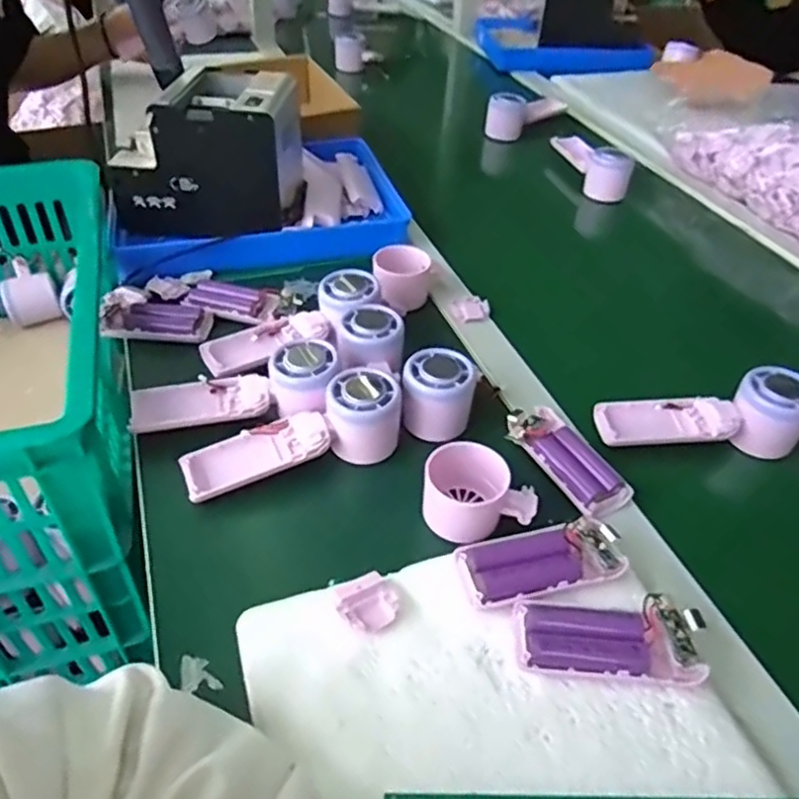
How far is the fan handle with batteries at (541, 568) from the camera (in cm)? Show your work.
Endpoints: (461, 577), (620, 538)
True size ≈ 10.5 cm
Apparent size = sqrt((620 - 461)^2 + (577 - 538)^2) = 164 px
Focal length ≈ 660 px
Distance from the camera = focal length * true size / apparent size = 660 * 10.5 / 164 = 42.3 cm
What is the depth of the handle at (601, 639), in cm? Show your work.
Endpoints: (518, 628), (701, 628)
True size ≈ 10.7 cm
Apparent size = 701 - 518 = 183 px
Distance from the camera = focal length * true size / apparent size = 660 * 10.7 / 183 = 38.6 cm
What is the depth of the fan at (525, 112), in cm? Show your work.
Endpoints: (488, 100), (565, 111)
True size ≈ 12.3 cm
Apparent size = sqrt((565 - 488)^2 + (111 - 100)^2) = 78 px
Distance from the camera = focal length * true size / apparent size = 660 * 12.3 / 78 = 104.1 cm
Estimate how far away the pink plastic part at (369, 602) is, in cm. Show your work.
Endpoints: (335, 602), (399, 602)
True size ≈ 3.9 cm
Apparent size = 399 - 335 = 64 px
Distance from the camera = focal length * true size / apparent size = 660 * 3.9 / 64 = 40.2 cm
